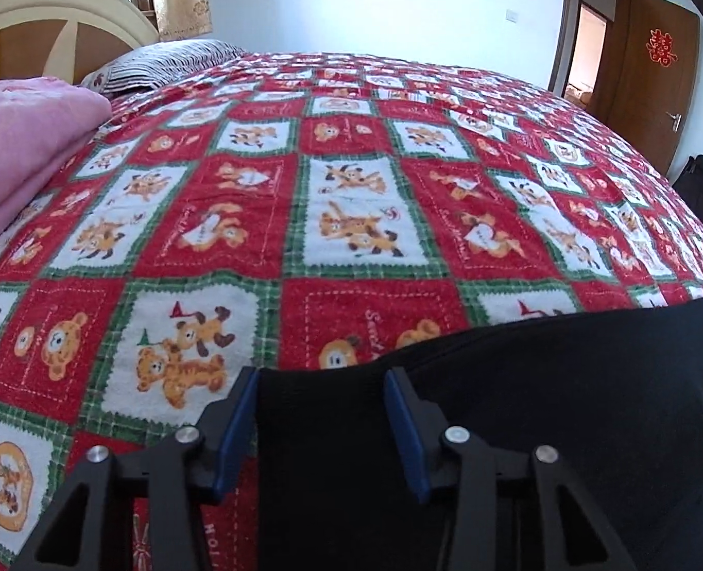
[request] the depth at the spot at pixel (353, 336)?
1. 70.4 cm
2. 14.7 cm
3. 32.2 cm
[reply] 2
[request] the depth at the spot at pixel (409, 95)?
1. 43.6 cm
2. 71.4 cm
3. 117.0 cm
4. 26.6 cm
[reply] 1
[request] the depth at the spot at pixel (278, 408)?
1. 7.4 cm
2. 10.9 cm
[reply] 2
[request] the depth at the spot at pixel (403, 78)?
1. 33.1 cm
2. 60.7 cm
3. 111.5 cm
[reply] 2
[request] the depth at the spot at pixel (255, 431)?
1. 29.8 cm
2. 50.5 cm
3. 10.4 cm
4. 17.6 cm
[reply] 3
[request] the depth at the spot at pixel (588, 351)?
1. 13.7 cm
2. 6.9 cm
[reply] 1
